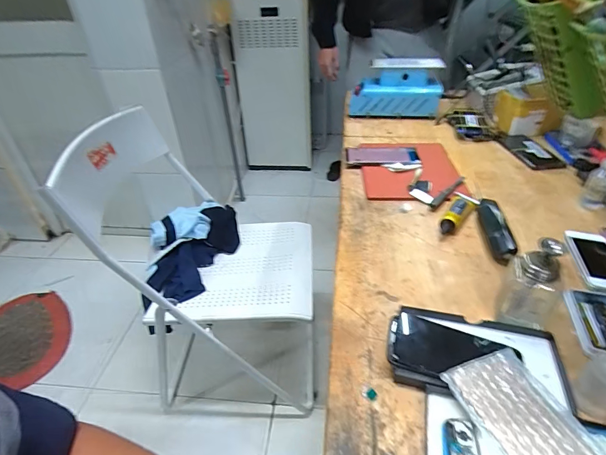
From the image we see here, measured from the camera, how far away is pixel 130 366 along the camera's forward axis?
3.813ft

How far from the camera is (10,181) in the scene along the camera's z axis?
1.409 metres

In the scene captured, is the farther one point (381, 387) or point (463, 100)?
point (463, 100)

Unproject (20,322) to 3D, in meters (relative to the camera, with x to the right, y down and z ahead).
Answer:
(-1.000, 0.338, 1.279)

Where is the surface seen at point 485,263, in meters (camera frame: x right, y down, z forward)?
(0.275, 0.054, 0.544)

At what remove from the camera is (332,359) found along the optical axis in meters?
0.427

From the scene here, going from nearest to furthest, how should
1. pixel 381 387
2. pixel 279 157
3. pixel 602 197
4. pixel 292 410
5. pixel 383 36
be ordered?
pixel 381 387 < pixel 602 197 < pixel 292 410 < pixel 383 36 < pixel 279 157

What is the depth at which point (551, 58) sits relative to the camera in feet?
1.071

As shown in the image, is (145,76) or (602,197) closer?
(602,197)

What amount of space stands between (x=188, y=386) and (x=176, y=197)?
70.0 centimetres

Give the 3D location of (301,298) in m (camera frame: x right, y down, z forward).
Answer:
(-0.005, 0.173, 0.872)

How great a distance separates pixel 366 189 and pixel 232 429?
2.648 feet

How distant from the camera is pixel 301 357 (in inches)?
47.31

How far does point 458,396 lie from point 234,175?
6.068ft

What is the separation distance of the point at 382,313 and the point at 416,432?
5.81 inches

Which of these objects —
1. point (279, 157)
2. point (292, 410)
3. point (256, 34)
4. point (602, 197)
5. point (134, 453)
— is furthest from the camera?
point (279, 157)

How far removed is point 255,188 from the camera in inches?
79.29

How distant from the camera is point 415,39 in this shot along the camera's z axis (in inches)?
51.69

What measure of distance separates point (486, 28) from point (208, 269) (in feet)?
4.828

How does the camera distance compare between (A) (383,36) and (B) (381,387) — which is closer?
(B) (381,387)

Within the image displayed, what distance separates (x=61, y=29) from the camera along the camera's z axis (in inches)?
40.43

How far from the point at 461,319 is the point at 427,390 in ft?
0.363

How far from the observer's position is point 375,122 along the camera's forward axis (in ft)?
3.271
